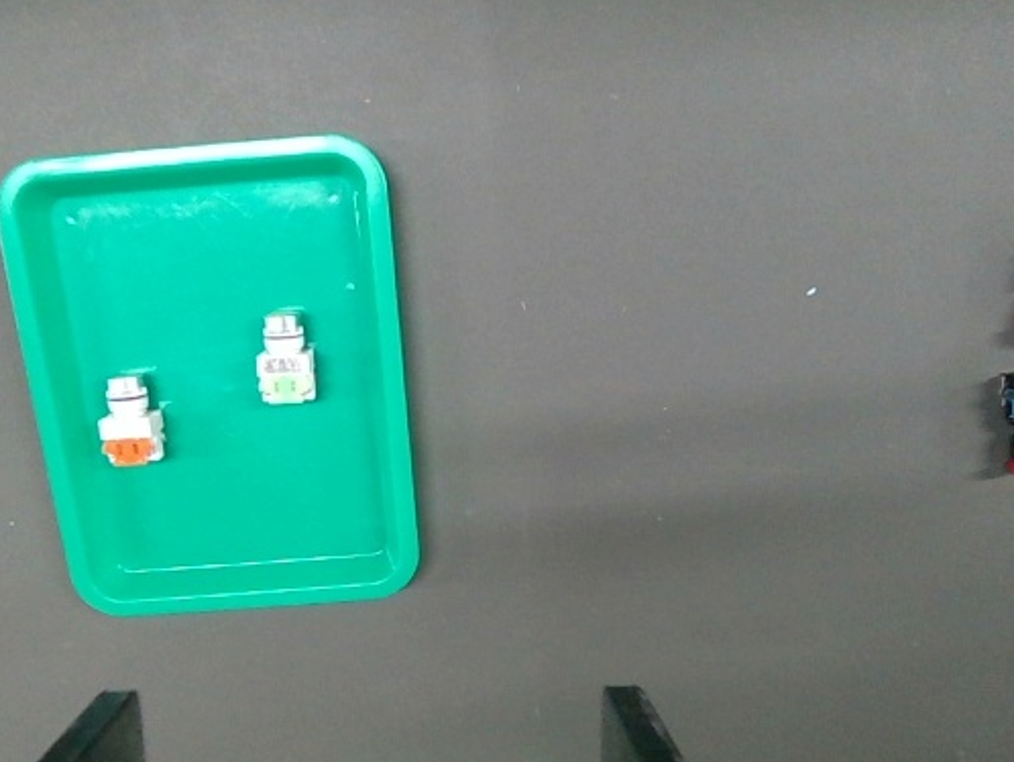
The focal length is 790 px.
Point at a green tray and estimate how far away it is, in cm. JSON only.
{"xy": [149, 261], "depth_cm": 55.8}
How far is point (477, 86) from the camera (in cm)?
53.0
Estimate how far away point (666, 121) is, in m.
0.536
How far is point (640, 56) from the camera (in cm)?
52.6
